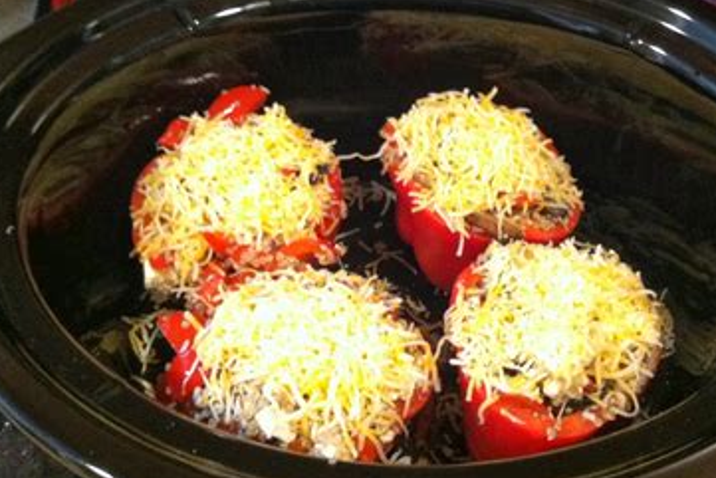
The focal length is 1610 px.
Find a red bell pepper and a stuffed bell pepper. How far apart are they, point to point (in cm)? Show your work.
Red bell pepper: at (447, 240), depth ≈ 69.0 cm
Stuffed bell pepper: at (302, 363), depth ≈ 60.2 cm
Offset across the image ≈ 7.2 cm
Depth offset = 69.0 − 60.2 = 8.8 cm
Straight-line distance = √(offset across the image² + depth offset²) = √(7.2² + 8.8²) = 11.4 cm
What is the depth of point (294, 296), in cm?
63.0
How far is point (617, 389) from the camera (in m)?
0.622
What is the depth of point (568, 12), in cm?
65.2
